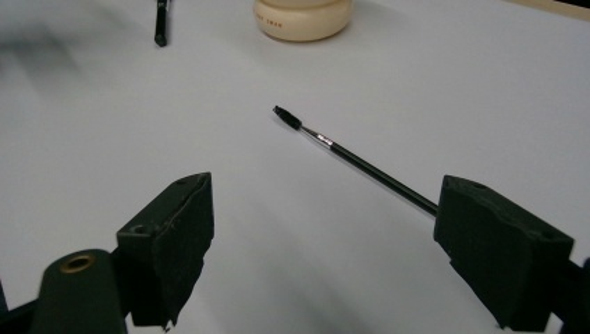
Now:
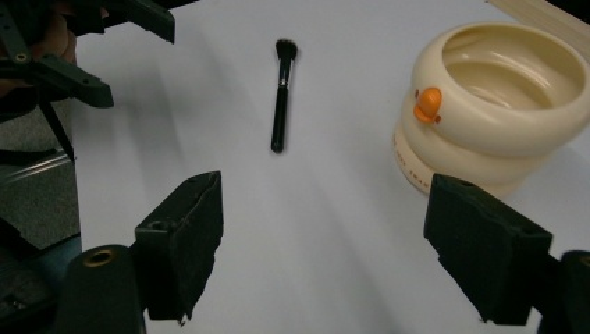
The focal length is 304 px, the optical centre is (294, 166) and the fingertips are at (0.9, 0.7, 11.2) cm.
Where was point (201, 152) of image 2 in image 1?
[98, 65]
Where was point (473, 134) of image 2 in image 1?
out of view
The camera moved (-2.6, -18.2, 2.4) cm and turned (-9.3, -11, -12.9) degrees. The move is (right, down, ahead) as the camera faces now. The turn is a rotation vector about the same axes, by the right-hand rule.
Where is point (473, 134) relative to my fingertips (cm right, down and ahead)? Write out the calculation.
Same point in image 1: out of view, so can't triangulate
Depth ≈ 16.8 cm
Right of the camera = (x - centre x) × depth / focal length = (473 - 294) × 16.8 / 304 = 9.9 cm
Down from the camera = (y - centre y) × depth / focal length = (134 - 166) × 16.8 / 304 = -1.8 cm
From the fingertips = (right, down, depth) - fingertips = (9.9, -1.8, 16.8) - (0.9, 0.7, 11.2) = (9.0, -2.5, 5.6) cm
Between the fingers? no
